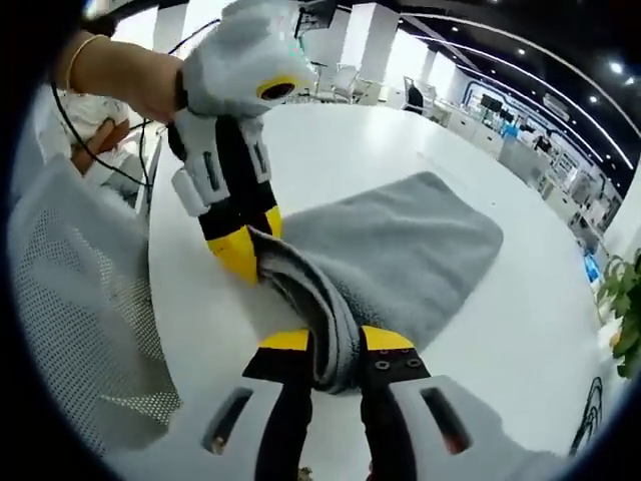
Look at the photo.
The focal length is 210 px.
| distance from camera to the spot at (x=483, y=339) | 15.5 centimeters |
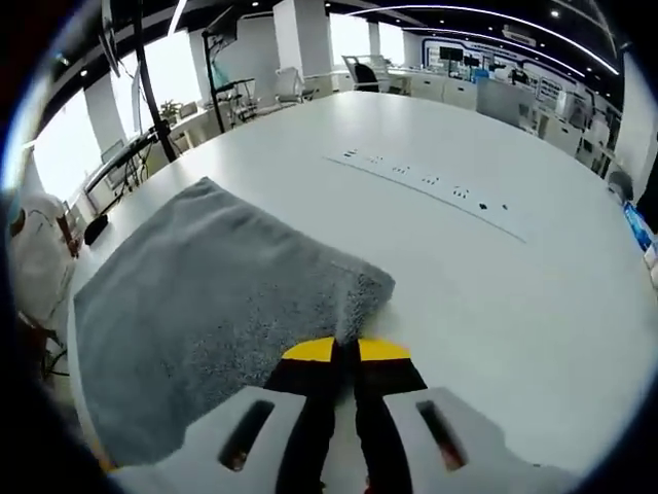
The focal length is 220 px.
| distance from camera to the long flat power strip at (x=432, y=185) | 23.8 centimeters |
